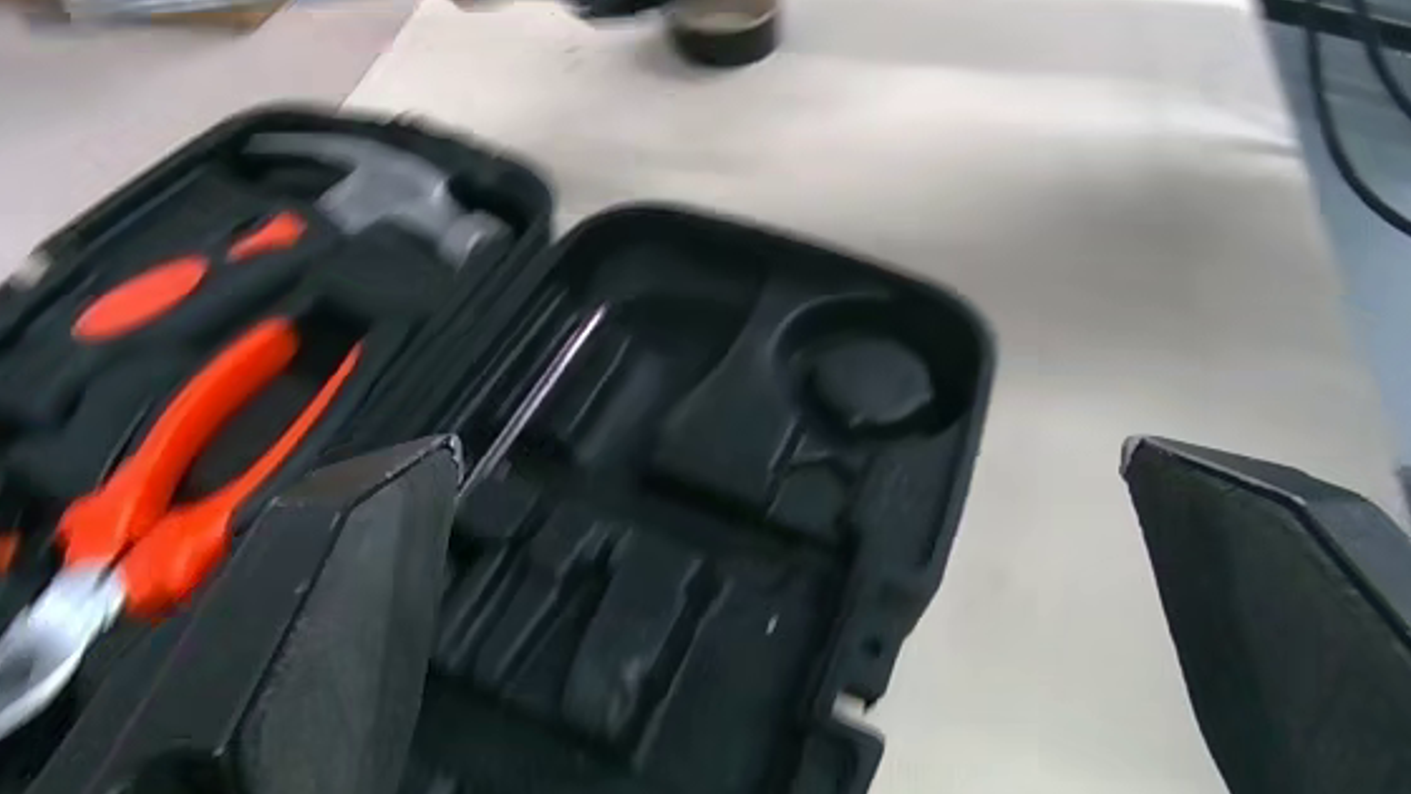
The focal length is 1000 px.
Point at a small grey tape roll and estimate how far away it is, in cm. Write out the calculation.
Pixel: (729, 26)
Opposite edges: (666, 22), (779, 22)
Span in pixels = 779 - 666 = 113 px
Physical span ≈ 4.8 cm
Distance = focal length · physical span / span in pixels = 1000 · 4.8 / 113 = 42.5 cm
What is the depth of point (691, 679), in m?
0.230
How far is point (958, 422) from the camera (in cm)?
27.0
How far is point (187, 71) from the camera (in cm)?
42.1
